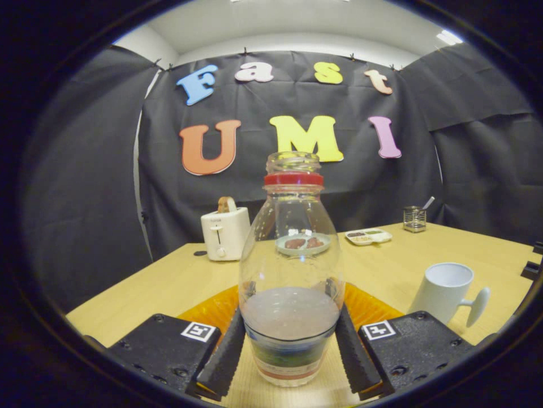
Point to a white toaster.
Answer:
(225, 232)

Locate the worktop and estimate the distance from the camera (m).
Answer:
(148,289), 0.337 m

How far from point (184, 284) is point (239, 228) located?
0.257m

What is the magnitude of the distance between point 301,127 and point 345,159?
0.927ft

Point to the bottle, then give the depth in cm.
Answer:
(290, 272), 7.7 cm

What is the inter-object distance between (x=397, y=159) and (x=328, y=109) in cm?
49.5

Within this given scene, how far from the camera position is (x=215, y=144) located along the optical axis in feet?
2.706

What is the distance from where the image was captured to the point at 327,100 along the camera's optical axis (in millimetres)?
853

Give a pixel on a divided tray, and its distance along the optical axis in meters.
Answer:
(369, 235), 0.603 meters

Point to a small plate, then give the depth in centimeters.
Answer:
[301, 244], 7.9 centimeters

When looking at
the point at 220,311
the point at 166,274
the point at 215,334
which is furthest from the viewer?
the point at 166,274

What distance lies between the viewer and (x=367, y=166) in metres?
0.828

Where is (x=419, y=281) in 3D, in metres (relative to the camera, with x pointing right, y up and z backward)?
(0.302, -0.182, -0.256)

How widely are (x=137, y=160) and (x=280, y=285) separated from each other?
1063 millimetres

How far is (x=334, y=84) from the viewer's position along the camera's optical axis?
85.6 centimetres

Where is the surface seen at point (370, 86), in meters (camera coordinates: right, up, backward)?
(0.622, 0.910, -0.849)

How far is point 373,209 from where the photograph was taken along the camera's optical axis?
828 mm

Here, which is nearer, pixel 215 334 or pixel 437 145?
pixel 215 334

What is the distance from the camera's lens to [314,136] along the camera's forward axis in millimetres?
837

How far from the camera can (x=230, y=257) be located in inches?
21.06

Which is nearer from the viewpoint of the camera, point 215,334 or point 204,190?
point 215,334

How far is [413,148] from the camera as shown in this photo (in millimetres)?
838

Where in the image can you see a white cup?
[445, 290]
